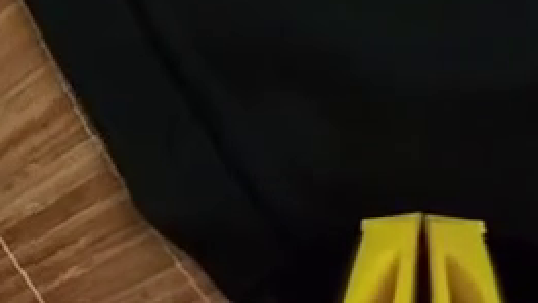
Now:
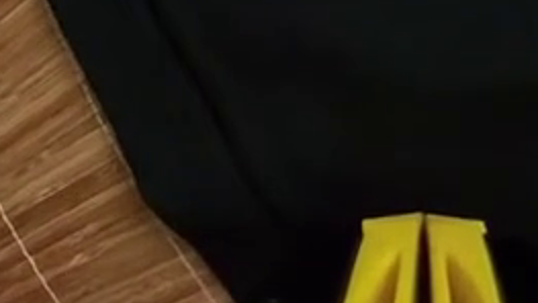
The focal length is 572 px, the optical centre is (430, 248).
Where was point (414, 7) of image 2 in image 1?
[410, 8]
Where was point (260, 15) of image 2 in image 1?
[251, 20]
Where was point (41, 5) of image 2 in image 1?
[22, 13]
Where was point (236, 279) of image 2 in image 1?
[233, 284]
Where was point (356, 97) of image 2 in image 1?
[353, 101]
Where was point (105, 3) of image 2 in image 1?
[89, 10]
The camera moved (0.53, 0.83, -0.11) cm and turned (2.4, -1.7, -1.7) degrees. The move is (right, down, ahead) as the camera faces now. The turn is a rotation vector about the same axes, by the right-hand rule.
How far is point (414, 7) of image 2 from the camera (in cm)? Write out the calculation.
Same point in image 1: (410, 8)
Lens distortion: too large to triangulate
Depth ~ 15.5 cm
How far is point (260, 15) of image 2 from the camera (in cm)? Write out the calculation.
Same point in image 1: (251, 20)
Lens distortion: too large to triangulate
Depth ~ 15.3 cm
